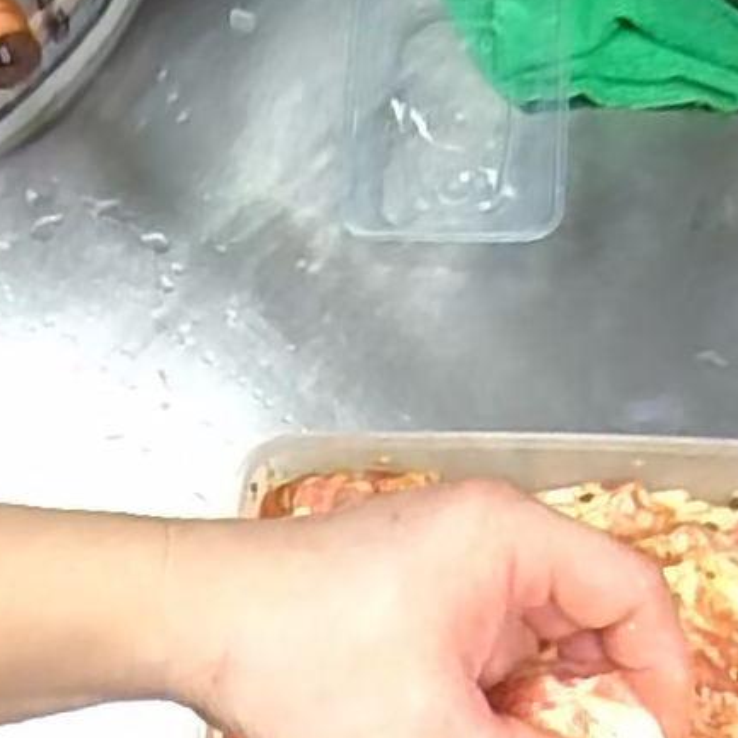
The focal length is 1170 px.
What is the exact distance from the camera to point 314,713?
26.0cm

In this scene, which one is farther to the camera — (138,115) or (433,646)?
(138,115)

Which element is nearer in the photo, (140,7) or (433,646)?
(433,646)

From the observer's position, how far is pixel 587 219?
60.1cm

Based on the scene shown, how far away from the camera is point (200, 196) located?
0.607 metres

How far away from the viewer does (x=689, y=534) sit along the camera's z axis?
0.438m

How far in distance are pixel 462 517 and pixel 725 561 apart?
0.182m

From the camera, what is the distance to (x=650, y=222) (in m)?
0.603

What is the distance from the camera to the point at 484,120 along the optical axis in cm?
63.0

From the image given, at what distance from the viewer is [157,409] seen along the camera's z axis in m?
0.572

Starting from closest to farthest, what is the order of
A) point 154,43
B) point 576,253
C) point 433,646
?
point 433,646
point 576,253
point 154,43

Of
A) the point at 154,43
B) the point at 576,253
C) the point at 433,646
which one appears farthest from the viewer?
the point at 154,43

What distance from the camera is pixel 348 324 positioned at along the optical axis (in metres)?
0.578

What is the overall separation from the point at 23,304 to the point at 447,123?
0.770ft

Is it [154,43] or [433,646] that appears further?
[154,43]

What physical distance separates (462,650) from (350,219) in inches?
13.94

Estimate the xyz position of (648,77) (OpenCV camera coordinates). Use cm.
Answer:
(14.2, -14.6, 62.7)

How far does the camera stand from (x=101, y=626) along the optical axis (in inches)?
10.43

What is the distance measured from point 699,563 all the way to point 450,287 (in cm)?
21.3

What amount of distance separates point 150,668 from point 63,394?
329 millimetres

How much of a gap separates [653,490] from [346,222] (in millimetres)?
217

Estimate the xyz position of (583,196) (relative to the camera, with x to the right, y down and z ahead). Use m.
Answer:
(0.107, -0.084, 0.606)

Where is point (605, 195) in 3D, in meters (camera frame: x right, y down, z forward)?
(0.119, -0.085, 0.608)
